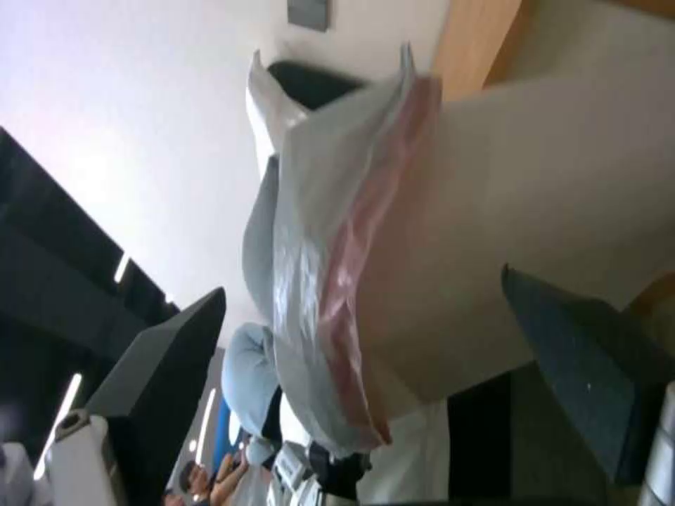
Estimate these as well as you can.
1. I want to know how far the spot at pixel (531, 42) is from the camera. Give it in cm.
31.0
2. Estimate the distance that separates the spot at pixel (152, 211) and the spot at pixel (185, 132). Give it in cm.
73.3
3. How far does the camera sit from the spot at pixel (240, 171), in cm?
126.0
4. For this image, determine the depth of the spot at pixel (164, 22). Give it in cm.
85.3
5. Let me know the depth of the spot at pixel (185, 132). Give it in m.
1.167
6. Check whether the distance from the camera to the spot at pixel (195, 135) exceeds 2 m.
No
